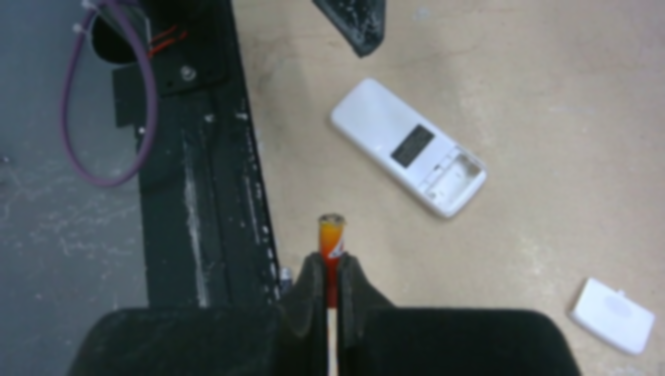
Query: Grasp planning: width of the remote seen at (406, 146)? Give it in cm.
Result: 5.4 centimetres
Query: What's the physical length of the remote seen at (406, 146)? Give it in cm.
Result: 13.2 centimetres
